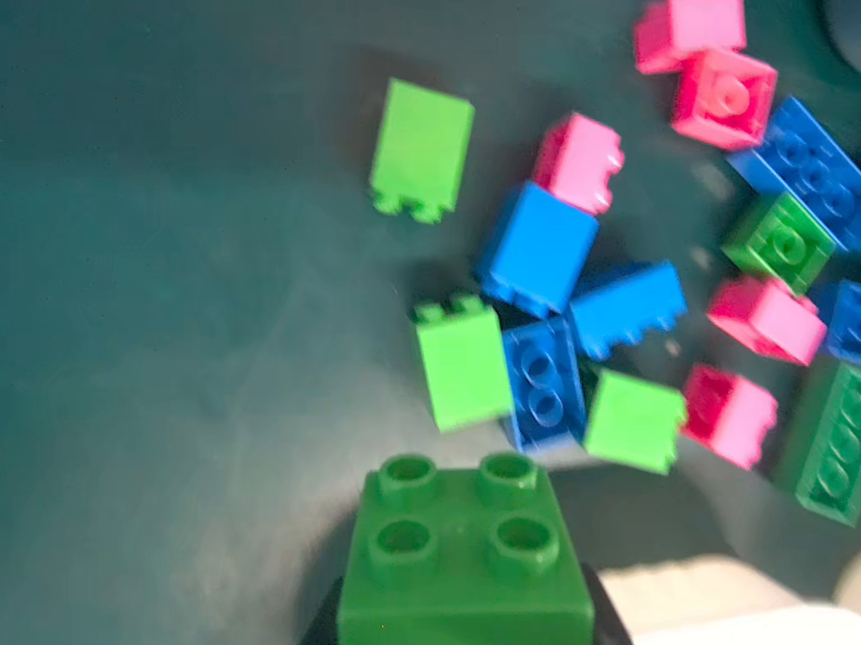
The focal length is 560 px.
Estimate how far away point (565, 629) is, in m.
0.07
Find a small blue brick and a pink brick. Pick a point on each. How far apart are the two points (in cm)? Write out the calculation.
Small blue brick: at (631, 301), depth ≈ 23.1 cm
Pink brick: at (580, 159), depth ≈ 22.3 cm
Offset in the image plane ≈ 5.8 cm
Depth offset = 23.1 - 22.3 = 0.8 cm
Total distance = sqrt(offset in the image plane^2 + depth offset^2) = sqrt(5.8^2 + 0.8^2) = 5.9 cm
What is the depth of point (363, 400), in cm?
24.0
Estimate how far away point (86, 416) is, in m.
0.22
